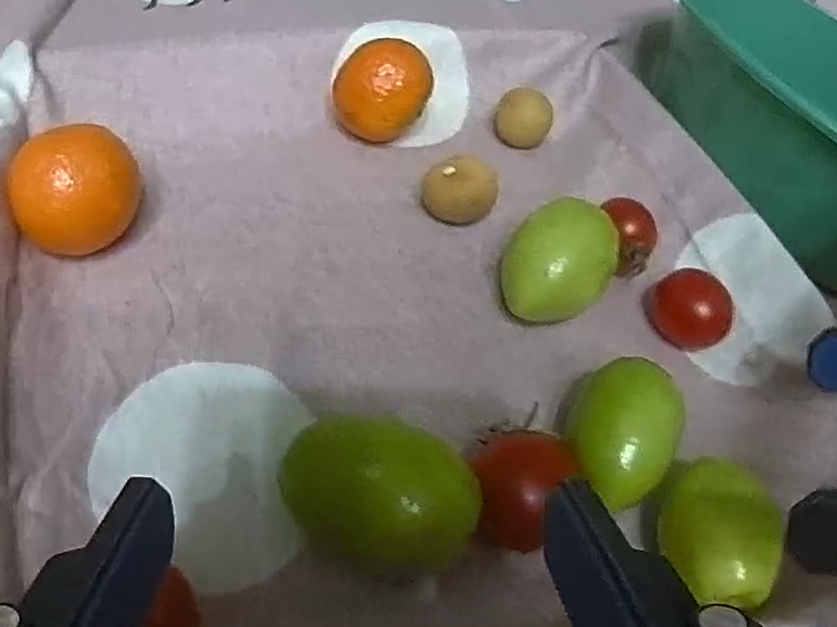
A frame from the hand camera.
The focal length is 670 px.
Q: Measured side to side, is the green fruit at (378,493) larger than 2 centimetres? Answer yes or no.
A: yes
